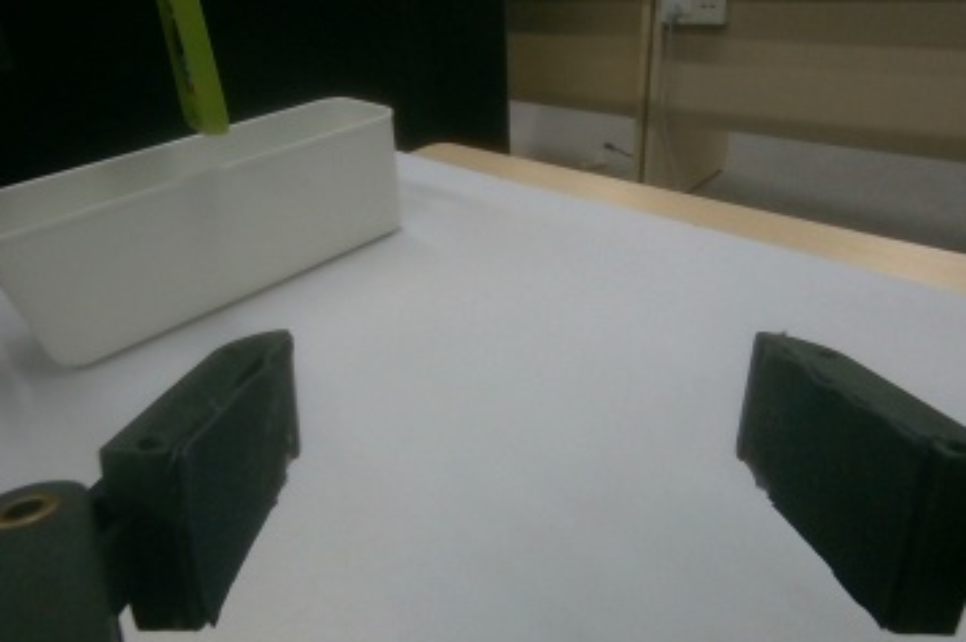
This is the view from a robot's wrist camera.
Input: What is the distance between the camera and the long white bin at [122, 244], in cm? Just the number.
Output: 34.3
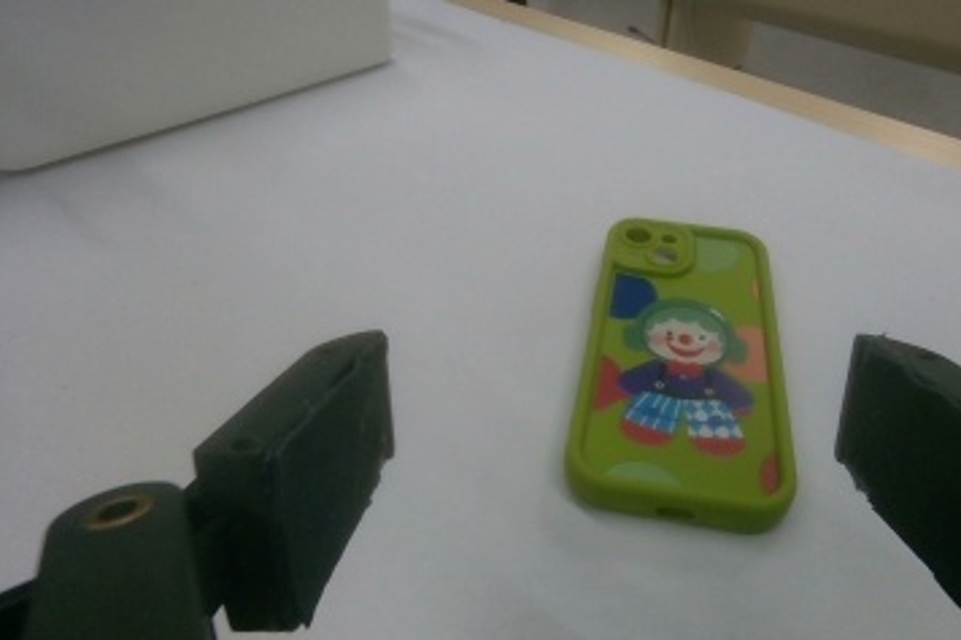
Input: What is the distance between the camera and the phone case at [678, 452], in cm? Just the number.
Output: 19.3
